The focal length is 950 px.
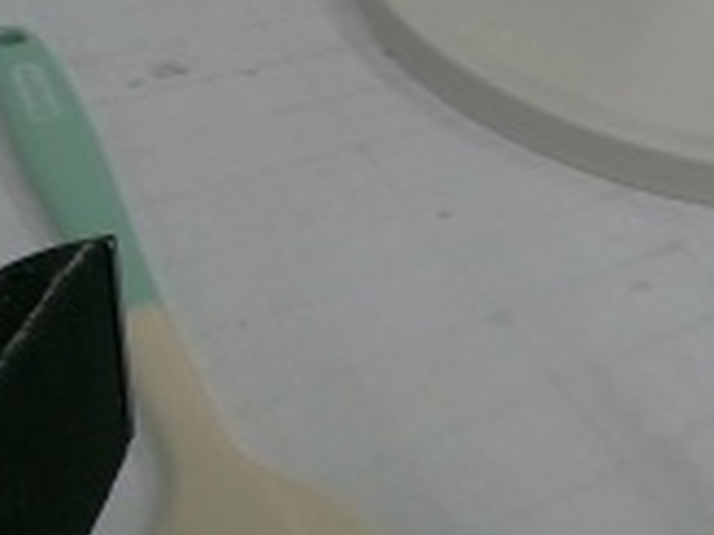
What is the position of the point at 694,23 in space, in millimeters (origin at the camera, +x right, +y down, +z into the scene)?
(92, -66, 254)

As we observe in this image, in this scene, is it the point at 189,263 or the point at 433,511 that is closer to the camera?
the point at 433,511

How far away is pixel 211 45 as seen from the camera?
0.25 m

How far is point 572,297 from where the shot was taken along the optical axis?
0.19 metres

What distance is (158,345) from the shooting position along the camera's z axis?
178 mm

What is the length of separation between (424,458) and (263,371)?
3.4cm

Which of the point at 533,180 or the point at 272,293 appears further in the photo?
the point at 533,180

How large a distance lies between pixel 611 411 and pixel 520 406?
17 millimetres

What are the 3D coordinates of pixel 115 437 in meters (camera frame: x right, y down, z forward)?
(-0.025, 0.017, 0.098)

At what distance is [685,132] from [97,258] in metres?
0.16

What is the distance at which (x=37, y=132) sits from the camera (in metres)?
0.22

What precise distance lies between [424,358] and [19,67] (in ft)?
0.42

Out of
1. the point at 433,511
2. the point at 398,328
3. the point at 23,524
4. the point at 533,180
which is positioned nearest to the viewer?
the point at 23,524

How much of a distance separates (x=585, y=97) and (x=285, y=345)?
3.92 inches

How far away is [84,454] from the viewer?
0.293 feet

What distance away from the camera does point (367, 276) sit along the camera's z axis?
0.640 feet

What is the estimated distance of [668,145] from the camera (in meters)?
0.21

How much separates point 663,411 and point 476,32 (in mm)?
115

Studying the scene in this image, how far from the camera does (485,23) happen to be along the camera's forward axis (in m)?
0.25

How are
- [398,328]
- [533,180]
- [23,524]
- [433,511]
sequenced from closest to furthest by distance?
[23,524]
[433,511]
[398,328]
[533,180]

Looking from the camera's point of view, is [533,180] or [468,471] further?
[533,180]

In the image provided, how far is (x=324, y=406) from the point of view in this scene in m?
0.17

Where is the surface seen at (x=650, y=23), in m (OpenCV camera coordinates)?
(0.079, -0.066, 0.253)
